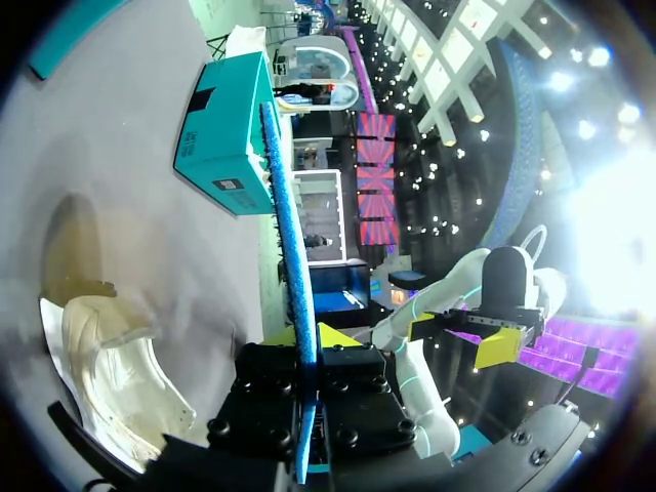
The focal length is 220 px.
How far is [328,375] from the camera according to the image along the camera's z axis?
63 millimetres

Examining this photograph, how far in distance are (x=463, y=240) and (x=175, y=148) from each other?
608.2 centimetres

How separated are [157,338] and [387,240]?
7.682 metres

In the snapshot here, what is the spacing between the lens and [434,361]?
547.1 cm

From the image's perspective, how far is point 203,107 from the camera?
0.305 metres

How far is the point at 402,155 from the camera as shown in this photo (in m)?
7.123

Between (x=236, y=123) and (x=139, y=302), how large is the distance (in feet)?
1.025

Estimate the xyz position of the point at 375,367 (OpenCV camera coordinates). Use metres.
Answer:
(0.019, 0.042, 0.064)

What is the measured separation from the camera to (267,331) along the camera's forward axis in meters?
3.926

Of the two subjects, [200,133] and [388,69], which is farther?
[388,69]

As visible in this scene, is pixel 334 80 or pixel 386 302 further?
pixel 386 302

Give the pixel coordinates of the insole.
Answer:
(292, 257)

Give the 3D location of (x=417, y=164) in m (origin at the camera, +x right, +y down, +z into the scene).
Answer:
(3.350, -2.787, 6.594)

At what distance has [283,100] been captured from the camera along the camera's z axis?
565.1cm

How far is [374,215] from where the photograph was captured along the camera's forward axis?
741.0cm

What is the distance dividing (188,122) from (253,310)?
670mm

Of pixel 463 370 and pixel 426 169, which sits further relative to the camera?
pixel 426 169

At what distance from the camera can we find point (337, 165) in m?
7.350
